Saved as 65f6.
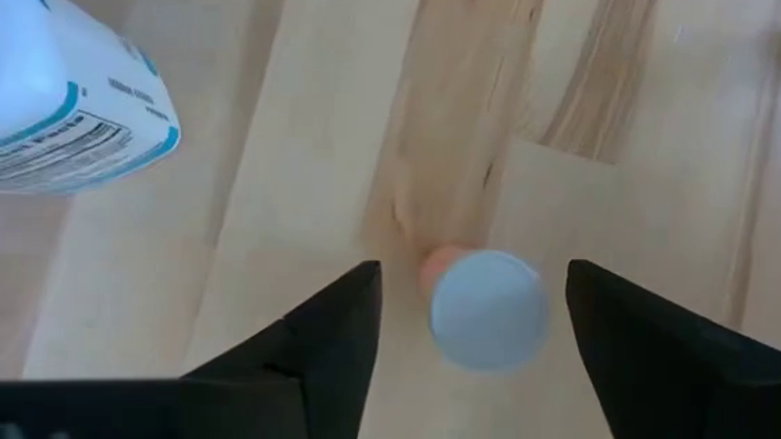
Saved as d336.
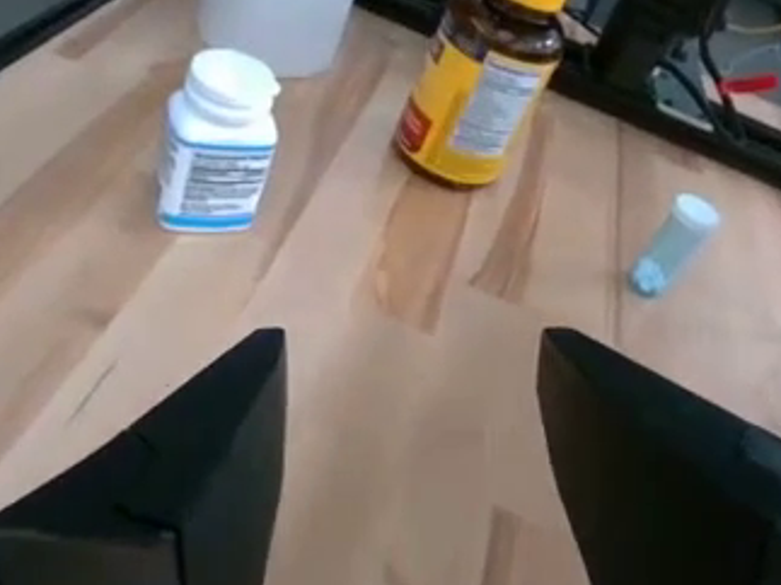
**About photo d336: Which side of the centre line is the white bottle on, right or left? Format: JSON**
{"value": "left"}

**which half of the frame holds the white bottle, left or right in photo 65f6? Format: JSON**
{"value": "left"}

